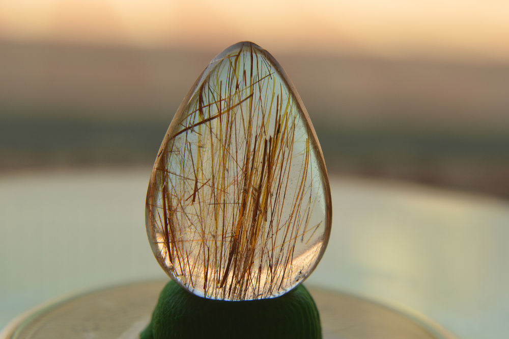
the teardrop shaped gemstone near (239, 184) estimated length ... 1.0 inches
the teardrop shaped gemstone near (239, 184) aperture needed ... 0.7 inches
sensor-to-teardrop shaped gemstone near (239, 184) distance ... 3.1 inches
